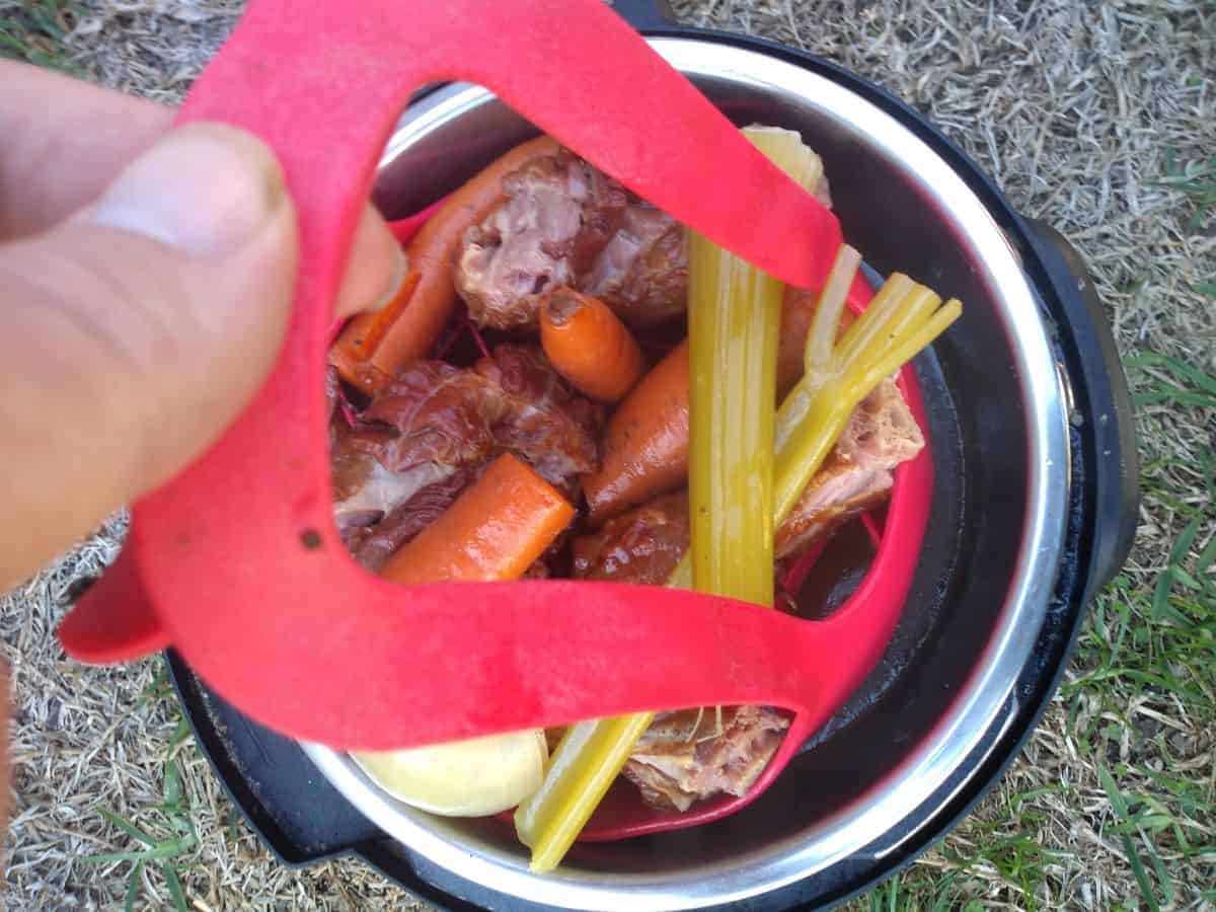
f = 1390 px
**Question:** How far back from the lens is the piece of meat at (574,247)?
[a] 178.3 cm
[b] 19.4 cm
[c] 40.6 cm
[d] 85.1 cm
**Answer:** [c] 40.6 cm

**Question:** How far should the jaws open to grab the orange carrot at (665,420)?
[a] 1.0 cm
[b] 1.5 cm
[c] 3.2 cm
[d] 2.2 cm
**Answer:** [c] 3.2 cm

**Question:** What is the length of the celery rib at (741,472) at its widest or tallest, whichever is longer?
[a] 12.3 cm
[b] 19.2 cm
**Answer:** [b] 19.2 cm

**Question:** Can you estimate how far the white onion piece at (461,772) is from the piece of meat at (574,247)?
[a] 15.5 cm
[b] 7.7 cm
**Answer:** [a] 15.5 cm

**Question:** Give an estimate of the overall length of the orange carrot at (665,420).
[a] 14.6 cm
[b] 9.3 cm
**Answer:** [b] 9.3 cm

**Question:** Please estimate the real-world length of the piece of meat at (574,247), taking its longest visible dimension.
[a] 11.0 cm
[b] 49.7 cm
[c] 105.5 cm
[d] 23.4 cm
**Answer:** [a] 11.0 cm

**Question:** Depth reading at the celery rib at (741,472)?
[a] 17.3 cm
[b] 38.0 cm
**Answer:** [b] 38.0 cm

